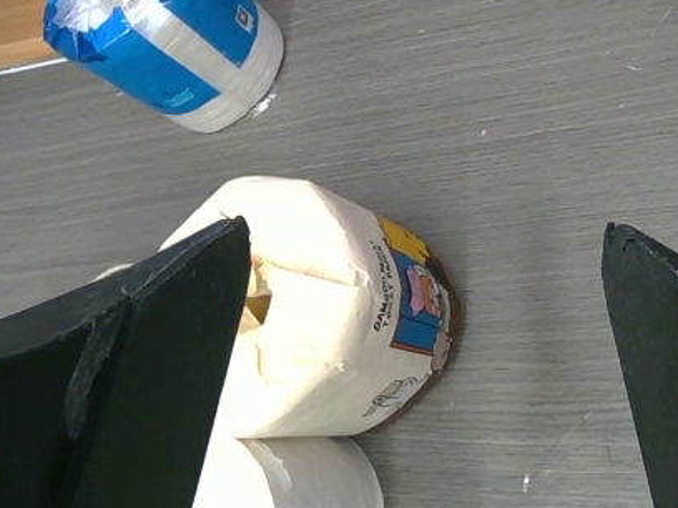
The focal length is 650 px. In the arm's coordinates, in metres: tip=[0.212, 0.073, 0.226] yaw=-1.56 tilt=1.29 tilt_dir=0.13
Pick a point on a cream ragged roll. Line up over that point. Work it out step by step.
Cream ragged roll: pixel (351, 316)
Going straight down, the gripper lands at: (581, 347)
Error right in the image ≈ -0.073 m
Error up in the image ≈ 0.003 m
Image right, in the arm's axes = (cos(yaw), sin(yaw)) = (cos(-1.56), sin(-1.56)) = (0.011, -1.000)
Image up, in the arm's axes = (-sin(yaw), cos(yaw)) = (1.000, 0.011)
Move = error right × image right + error up × image up = -0.073 × (0.011, -1.000) + 0.003 × (1.000, 0.011) = (0.002, 0.073) m
Goal = tip + move = (0.212, 0.073) + (0.002, 0.073) = (0.214, 0.146) m
Length of the move = √(0.002² + 0.073²) = 0.073 m
Lined up before moving (within 0.02 m)? 0.073 ≥ 0.02, so no
